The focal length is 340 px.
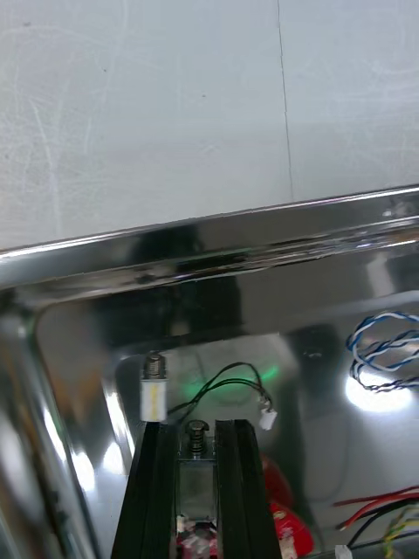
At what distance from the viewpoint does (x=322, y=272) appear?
15.1cm

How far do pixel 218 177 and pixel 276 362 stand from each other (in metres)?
0.09

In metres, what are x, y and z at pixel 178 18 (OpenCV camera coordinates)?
(-0.008, -0.091, 0.122)

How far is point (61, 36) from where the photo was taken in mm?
119

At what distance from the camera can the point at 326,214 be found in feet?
0.37

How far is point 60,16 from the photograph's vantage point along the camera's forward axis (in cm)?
11.8

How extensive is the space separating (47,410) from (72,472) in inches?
1.40

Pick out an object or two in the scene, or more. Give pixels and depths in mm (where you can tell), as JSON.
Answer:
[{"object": "black cable", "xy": [222, 383]}, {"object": "tray", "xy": [217, 236], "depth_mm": 112}]

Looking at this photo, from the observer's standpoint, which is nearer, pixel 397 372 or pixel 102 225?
pixel 102 225

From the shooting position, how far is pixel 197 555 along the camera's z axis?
16.7cm

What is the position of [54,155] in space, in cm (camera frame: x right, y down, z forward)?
(-5.5, -4.4, 12.9)

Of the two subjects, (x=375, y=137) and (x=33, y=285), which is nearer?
(x=33, y=285)

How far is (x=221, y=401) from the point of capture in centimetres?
16.2

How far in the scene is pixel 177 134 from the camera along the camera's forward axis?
5.17 inches

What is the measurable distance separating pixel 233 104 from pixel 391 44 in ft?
0.22

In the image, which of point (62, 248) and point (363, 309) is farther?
point (363, 309)

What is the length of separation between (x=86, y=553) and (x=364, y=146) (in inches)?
9.13

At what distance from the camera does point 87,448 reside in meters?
0.16
